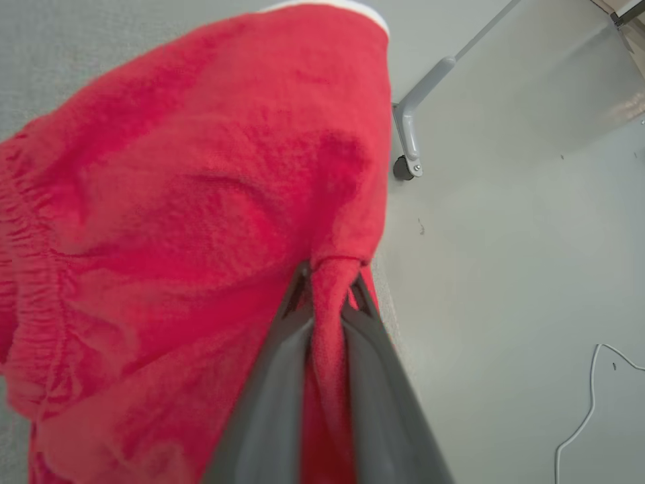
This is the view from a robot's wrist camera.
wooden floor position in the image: wooden floor not found
sensor-to-pale floor seen at <521, 269> distance: 68 centimetres
